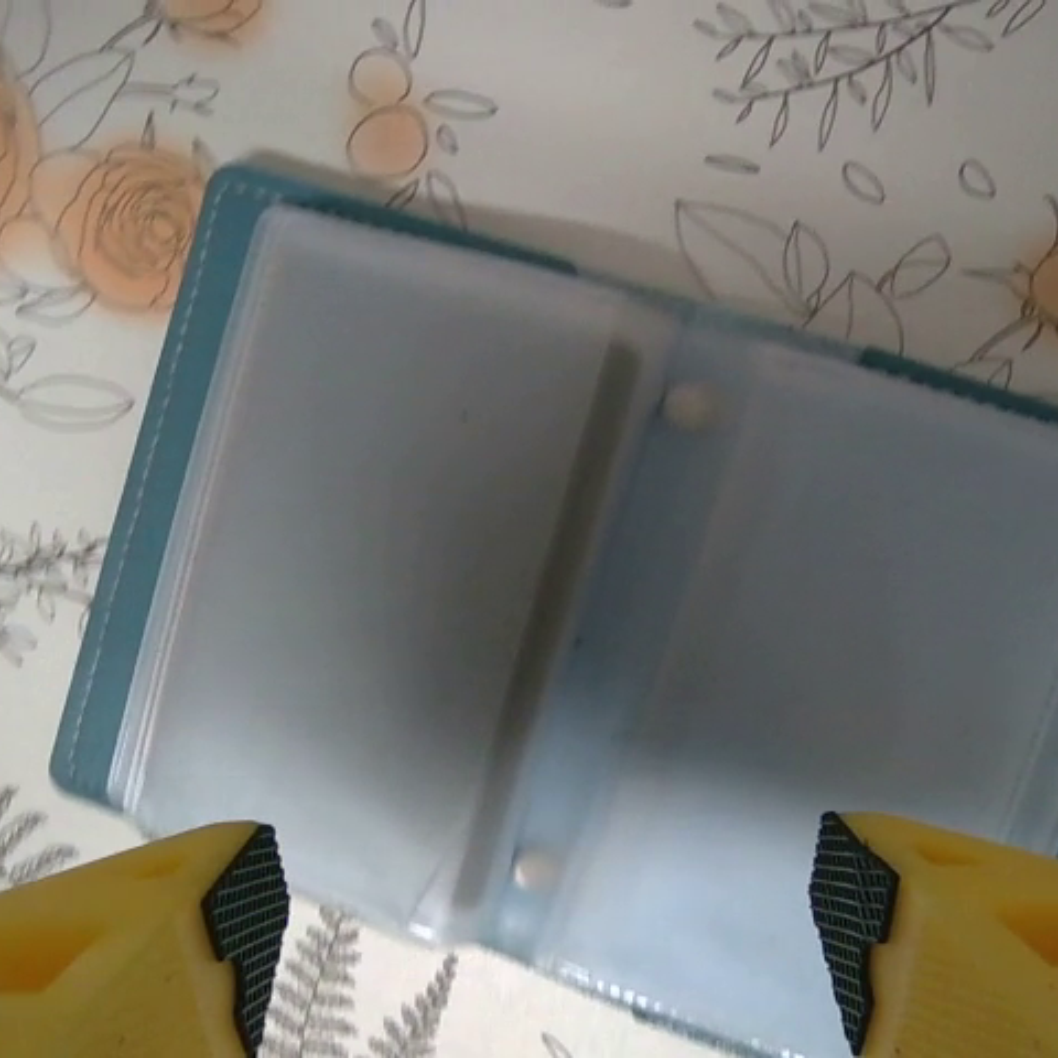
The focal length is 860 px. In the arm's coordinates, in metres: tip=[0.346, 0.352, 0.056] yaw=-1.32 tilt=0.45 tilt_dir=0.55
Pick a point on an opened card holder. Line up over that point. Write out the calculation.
Opened card holder: at (400, 552)
Going straight down, the gripper lands at: (574, 779)
Offset right in the image ≈ -0.024 m
Offset up in the image ≈ 0.033 m
Image right, in the arm's axes = (cos(yaw), sin(yaw)) = (cos(-1.32), sin(-1.32)) = (0.248, -0.969)
Image up, in the arm's axes = (-sin(yaw), cos(yaw)) = (0.969, 0.248)
Move = offset right * image right + offset up * image up = -0.024 * (0.248, -0.969) + 0.033 * (0.969, 0.248) = (0.026, 0.031) m
New position = tip + move = (0.346, 0.352) + (0.026, 0.031) = (0.372, 0.383) m
Distance to move = sqrt(0.026^2 + 0.031^2) = 0.040 m
Lined up before moving (within 0.02 m)? 0.040 >= 0.02, so no
